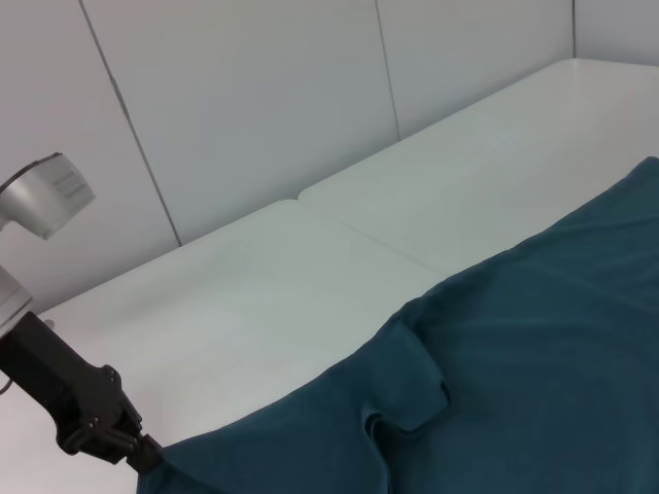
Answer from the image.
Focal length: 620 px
What depth would a depth sensor at the camera report for the point at 327,253? No need to be exact. Reply in plain English.
The z-distance from the camera to the point at 327,253 is 75 cm.

Is the point at 633,68 farther from the camera than the point at 142,101? Return a boolean.
True

the point at 200,19 vs the point at 290,336, which is further away
Reply in plain English.
As for the point at 200,19 and the point at 290,336, the farther away is the point at 200,19.

Which of the point at 73,383 or the point at 593,198 is the shorter distance from the camera? Reply in plain English.
In this photo, of the point at 73,383 and the point at 593,198, the one closer to the camera is the point at 73,383.

